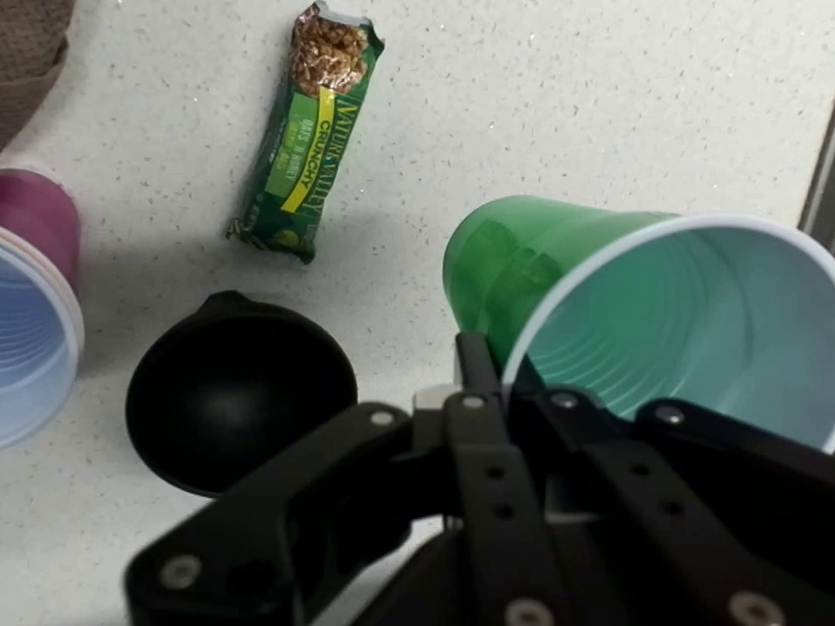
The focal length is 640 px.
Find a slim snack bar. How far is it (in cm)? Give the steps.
Position in the image: (307, 139)
Edges: (269, 117), (347, 143)
Span in the image = √((347 − 269)² + (143 − 117)²) = 82 px
Actual span ≈ 4.2 cm
Distance from the camera = focal length × actual span / span in the image = 640 × 4.2 / 82 = 32.8 cm
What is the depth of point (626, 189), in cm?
41.0
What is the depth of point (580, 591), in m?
0.085
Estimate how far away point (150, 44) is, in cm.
31.1
